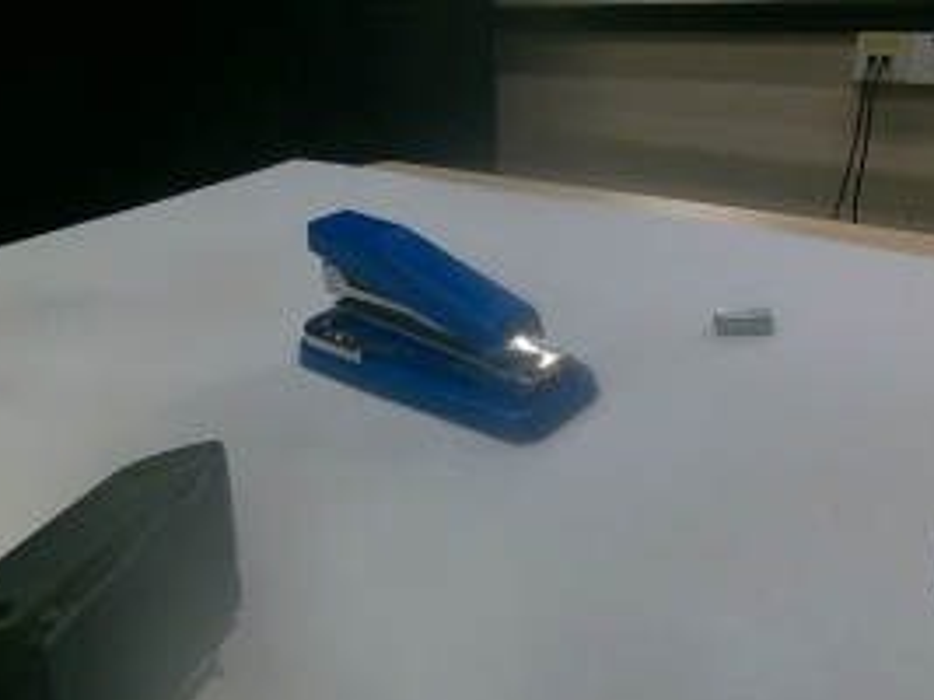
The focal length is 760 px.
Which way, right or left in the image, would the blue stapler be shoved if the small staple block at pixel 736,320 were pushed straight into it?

Left.

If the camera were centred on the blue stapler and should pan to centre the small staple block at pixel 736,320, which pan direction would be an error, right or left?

Left.

